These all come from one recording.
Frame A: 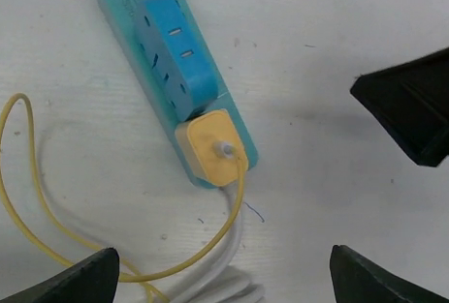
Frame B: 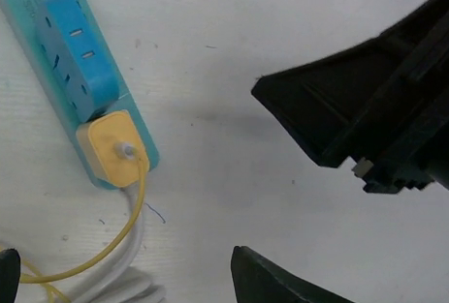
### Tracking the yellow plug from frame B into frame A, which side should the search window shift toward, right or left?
right

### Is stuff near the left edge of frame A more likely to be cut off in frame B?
yes

